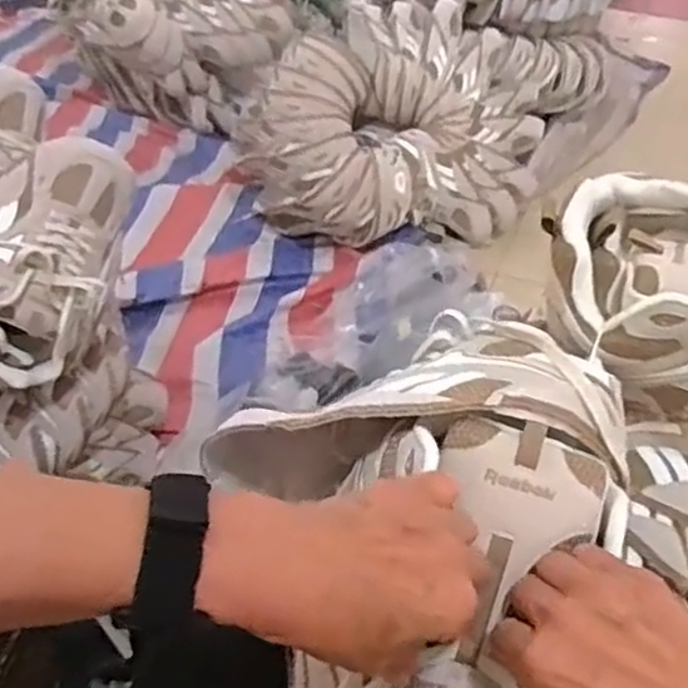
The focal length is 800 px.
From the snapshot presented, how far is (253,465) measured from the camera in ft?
1.59

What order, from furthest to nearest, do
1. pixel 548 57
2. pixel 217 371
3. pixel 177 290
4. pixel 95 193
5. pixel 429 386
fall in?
pixel 548 57 > pixel 177 290 > pixel 217 371 > pixel 95 193 > pixel 429 386

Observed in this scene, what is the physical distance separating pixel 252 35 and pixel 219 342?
856mm

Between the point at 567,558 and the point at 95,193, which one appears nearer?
the point at 567,558

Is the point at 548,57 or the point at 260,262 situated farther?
the point at 548,57

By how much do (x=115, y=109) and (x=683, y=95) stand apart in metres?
1.47

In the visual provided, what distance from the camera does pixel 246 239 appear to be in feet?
5.22

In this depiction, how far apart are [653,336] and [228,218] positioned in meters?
1.28

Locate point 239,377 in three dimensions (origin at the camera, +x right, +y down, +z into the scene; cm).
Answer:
(-17.0, 5.6, 129.7)

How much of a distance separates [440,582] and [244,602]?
88mm

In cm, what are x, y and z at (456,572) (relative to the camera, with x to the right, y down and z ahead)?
(4.8, 9.8, 33.7)

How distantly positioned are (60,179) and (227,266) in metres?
0.71

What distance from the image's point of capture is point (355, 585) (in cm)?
30.6

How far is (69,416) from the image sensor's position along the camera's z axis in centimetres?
88.3

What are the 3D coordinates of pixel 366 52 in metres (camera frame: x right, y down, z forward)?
(0.044, -0.573, 1.594)

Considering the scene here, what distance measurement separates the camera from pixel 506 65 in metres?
1.78

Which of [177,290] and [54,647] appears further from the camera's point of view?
[177,290]

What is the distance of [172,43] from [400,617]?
165.3 cm

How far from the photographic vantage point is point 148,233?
5.394 ft

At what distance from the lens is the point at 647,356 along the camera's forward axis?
476 millimetres

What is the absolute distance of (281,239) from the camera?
1589 millimetres

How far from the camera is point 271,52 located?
190.0 cm

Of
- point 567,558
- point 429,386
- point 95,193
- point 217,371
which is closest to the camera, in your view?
point 567,558
